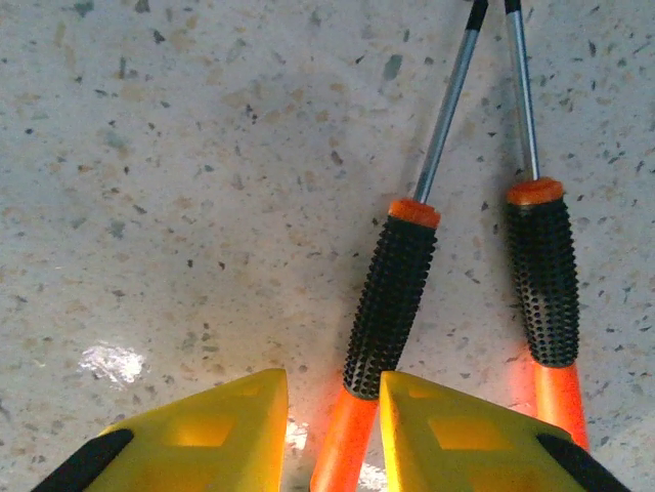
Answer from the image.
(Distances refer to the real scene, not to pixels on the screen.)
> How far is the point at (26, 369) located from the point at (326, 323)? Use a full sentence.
Between the point at (26, 369) and the point at (326, 323), the distance is 7.2cm.
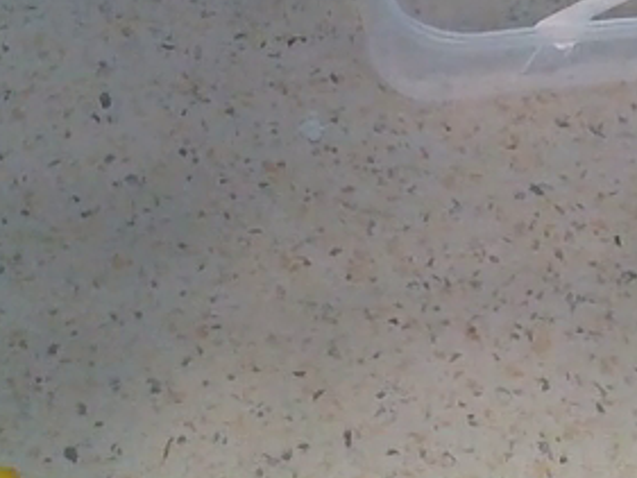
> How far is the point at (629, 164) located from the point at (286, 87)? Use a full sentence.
Between the point at (629, 164) and the point at (286, 87), the distance is 11.3cm.
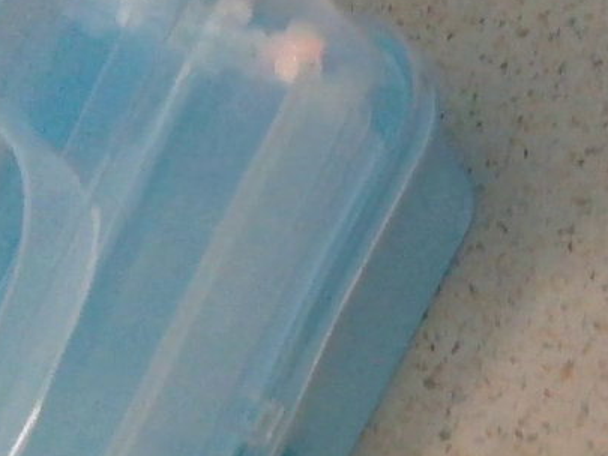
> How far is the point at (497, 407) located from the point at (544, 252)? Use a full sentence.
Between the point at (497, 407) and the point at (544, 252), the distance is 5.1cm.
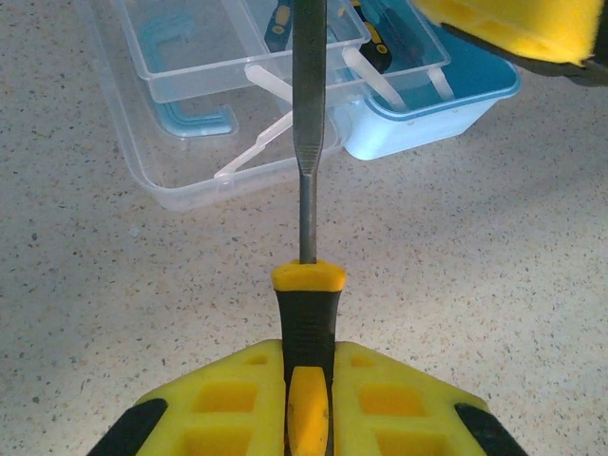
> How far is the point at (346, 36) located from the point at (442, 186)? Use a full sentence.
Between the point at (346, 36) and the point at (442, 186), the distance is 18.2cm.
